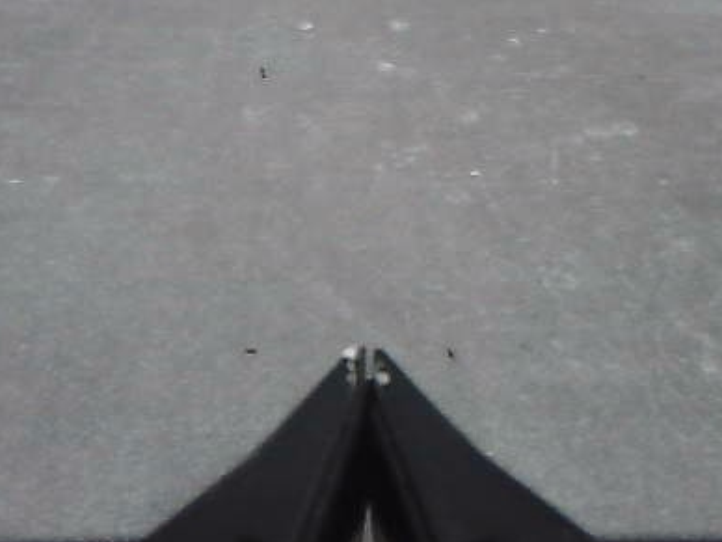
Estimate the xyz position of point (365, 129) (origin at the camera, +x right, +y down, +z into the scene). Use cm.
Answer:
(0.2, -7.6, 44.8)

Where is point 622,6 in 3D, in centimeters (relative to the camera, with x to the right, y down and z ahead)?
(19.4, -19.6, 61.5)

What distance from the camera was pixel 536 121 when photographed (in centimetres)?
46.4

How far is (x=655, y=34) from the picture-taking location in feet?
1.882

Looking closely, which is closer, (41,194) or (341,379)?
(341,379)

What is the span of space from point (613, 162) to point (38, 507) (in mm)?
311

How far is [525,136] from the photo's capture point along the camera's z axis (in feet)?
1.473

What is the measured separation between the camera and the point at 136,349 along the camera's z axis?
30.7 centimetres

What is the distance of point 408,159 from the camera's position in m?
0.424

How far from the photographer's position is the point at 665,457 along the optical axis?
10.96 inches

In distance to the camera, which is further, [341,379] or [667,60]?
[667,60]

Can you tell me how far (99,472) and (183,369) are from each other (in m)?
0.048

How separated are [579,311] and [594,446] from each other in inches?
2.71

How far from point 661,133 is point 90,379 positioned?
0.326 meters

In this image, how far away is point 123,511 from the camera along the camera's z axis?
25.4 cm

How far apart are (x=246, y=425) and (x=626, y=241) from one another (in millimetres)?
192

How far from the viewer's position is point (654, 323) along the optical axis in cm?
33.2

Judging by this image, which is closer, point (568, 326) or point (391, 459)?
point (391, 459)

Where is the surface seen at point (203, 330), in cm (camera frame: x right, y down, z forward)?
(-5.8, 2.2, 31.6)

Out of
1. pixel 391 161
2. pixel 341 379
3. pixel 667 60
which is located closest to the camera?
pixel 341 379

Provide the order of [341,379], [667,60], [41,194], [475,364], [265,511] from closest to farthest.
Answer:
[265,511] → [341,379] → [475,364] → [41,194] → [667,60]

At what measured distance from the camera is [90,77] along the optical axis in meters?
0.483
